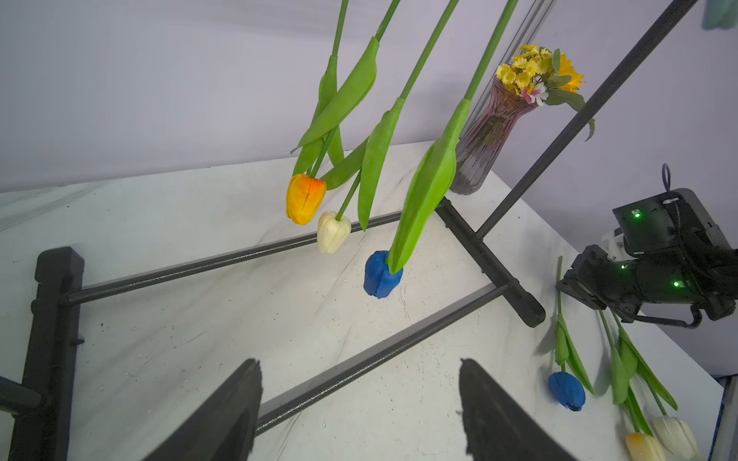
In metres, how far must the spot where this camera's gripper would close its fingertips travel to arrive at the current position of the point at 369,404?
0.244

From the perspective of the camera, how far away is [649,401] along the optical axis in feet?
1.309

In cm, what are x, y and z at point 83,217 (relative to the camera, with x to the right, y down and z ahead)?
(-36.9, -1.2, 34.1)

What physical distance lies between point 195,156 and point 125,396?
1.123 feet

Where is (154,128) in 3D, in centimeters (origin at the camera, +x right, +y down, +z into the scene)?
(-31.7, -14.0, 39.4)

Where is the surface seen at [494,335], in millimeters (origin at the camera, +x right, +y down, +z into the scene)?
(202, 155, 395)

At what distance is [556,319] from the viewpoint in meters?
0.448

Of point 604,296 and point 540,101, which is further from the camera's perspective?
point 540,101

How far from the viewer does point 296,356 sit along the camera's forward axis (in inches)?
12.07

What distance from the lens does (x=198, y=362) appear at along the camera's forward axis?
0.914 ft

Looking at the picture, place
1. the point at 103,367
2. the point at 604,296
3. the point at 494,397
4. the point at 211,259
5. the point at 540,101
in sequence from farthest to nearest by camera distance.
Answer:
the point at 540,101 > the point at 604,296 > the point at 211,259 > the point at 103,367 > the point at 494,397

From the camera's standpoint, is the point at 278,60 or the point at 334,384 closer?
the point at 334,384

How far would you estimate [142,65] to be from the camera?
1.111 ft

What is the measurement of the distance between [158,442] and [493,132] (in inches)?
25.07

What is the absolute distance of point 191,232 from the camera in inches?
14.48

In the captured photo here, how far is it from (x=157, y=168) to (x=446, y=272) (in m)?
0.514

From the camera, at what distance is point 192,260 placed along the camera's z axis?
0.344 meters

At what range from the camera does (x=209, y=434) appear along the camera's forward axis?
60 mm

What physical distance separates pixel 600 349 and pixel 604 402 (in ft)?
0.288

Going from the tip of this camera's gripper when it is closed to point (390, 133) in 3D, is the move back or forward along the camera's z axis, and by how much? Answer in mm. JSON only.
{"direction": "forward", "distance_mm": 80}

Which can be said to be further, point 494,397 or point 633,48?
point 633,48

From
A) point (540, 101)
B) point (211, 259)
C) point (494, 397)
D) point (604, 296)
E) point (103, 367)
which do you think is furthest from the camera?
point (540, 101)

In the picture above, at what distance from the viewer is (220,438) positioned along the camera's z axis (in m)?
0.065

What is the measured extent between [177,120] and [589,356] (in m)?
0.747

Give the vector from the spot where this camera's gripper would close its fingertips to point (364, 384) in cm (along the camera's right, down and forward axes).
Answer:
(0.1, 12.4, 21.2)

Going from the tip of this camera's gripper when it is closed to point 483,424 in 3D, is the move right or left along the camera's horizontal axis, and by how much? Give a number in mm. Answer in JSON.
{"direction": "right", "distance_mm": 39}

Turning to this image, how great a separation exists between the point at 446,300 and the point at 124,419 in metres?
0.396
